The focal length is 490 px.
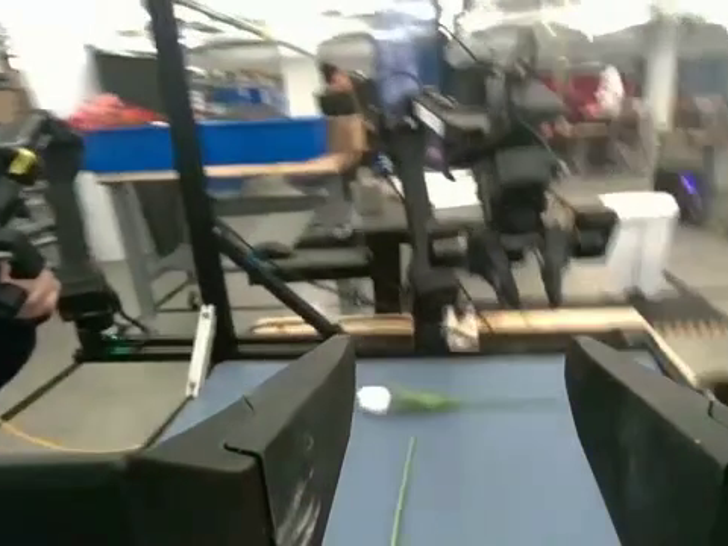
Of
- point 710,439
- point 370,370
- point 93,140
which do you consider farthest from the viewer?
point 93,140

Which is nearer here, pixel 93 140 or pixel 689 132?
pixel 93 140

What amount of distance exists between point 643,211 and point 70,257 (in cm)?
287.3

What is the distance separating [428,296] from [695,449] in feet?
2.403

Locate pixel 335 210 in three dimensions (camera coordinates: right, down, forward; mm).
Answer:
(-79, -190, 1502)

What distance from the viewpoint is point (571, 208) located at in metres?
0.461

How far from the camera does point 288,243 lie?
4.157 ft

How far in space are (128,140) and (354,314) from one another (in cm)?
183.3

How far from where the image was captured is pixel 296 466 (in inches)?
2.74

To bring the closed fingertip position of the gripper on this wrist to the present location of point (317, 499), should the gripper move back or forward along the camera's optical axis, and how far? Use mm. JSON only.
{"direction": "back", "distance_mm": 27}

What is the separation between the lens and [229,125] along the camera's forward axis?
7.424 feet

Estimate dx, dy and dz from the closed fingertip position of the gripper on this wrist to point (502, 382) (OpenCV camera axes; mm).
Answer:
(189, 148, 617)

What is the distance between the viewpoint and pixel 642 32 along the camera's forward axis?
367.1 cm

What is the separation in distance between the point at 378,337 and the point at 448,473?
331 millimetres

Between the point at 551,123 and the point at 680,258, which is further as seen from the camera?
the point at 680,258

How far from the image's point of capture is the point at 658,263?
2.854 m

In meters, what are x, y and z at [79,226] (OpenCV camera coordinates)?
(-0.481, -0.079, 0.888)

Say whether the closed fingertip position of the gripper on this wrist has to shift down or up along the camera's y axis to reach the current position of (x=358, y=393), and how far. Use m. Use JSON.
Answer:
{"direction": "down", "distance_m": 0.154}

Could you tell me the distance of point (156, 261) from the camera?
10.301ft

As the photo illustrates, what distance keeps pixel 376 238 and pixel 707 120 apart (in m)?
3.992

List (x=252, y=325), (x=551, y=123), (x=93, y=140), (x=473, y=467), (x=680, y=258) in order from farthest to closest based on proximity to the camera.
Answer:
(x=680, y=258), (x=93, y=140), (x=252, y=325), (x=473, y=467), (x=551, y=123)

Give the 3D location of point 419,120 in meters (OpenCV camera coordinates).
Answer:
(0.086, -0.233, 0.745)

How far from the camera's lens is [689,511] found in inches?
2.36

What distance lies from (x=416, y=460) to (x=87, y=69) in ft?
13.886

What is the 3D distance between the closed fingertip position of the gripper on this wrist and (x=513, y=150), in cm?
41.9

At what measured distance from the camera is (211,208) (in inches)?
31.74

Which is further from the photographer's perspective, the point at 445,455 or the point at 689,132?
the point at 689,132
